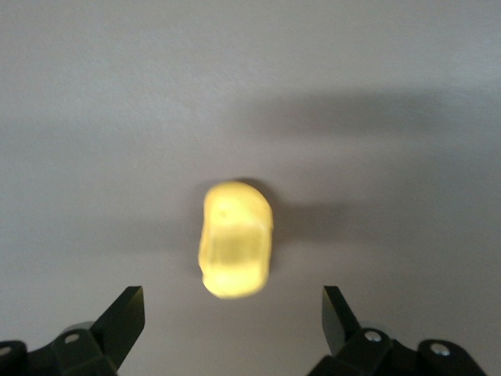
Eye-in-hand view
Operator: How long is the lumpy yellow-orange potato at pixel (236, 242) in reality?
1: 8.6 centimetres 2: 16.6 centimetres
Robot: 1
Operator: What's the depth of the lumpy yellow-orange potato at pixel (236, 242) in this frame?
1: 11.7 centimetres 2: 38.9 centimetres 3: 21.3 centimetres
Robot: 3
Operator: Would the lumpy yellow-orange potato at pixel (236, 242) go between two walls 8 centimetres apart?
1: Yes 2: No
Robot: 1
